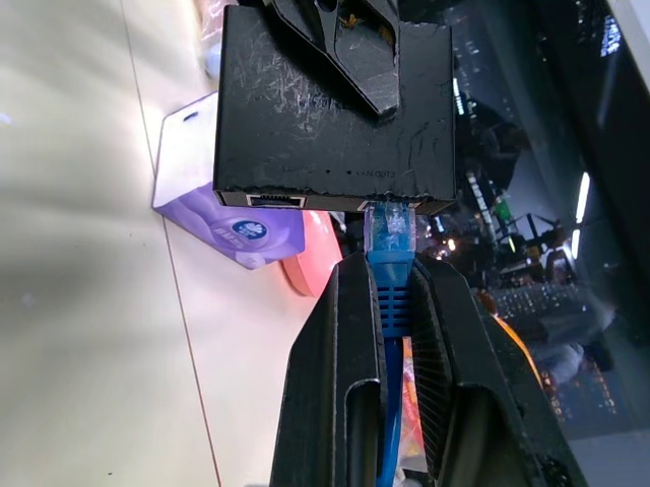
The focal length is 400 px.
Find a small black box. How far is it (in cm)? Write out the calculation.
Location: (301, 144)
Edges: (219, 105), (453, 117)
Size in the image = √((453 - 219)² + (117 - 105)²) = 234 px
Physical size ≈ 6.0 cm
Distance from the camera = focal length · physical size / size in the image = 400 · 6.0 / 234 = 10.3 cm
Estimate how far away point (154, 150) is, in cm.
33.1
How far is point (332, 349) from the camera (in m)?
0.065
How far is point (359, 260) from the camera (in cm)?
9.3
